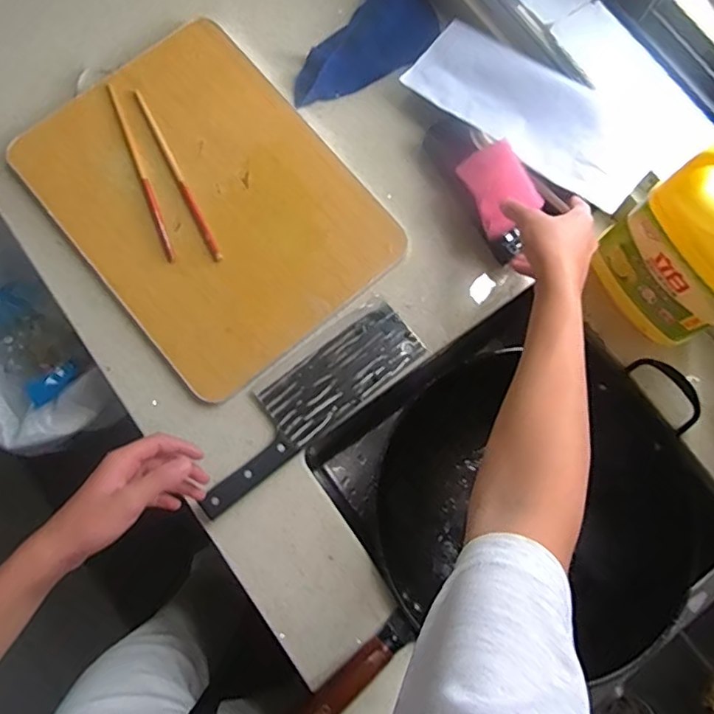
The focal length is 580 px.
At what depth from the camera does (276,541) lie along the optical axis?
60.4cm

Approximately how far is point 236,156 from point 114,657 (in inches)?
24.57

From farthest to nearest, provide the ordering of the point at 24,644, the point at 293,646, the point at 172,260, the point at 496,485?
the point at 24,644
the point at 172,260
the point at 293,646
the point at 496,485

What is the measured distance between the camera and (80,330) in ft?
2.115

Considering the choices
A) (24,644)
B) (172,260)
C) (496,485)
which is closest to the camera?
(496,485)

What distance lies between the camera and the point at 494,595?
0.298 metres

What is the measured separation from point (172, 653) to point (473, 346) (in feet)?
1.806

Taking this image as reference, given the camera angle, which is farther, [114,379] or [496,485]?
[114,379]

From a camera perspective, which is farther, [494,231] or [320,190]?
[320,190]

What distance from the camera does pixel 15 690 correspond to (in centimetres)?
111.7

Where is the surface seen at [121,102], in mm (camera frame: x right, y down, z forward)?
(-277, -300, 678)

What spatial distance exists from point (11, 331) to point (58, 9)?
1.338 ft

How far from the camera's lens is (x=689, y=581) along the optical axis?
60.9 cm

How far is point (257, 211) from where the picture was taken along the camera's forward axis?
26.28 inches

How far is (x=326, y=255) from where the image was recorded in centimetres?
66.0

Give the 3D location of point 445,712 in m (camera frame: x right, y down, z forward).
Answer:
(0.040, 0.160, 0.260)

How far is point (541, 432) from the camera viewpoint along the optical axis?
36.7 cm

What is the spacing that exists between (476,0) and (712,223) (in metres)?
0.399

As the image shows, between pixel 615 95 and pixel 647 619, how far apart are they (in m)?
0.558

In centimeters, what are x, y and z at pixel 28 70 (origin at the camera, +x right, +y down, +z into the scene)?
(-40.3, -35.1, 70.7)

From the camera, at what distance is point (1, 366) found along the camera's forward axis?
0.698 metres

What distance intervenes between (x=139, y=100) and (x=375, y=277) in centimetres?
34.9

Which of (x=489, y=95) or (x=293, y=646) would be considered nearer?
(x=293, y=646)
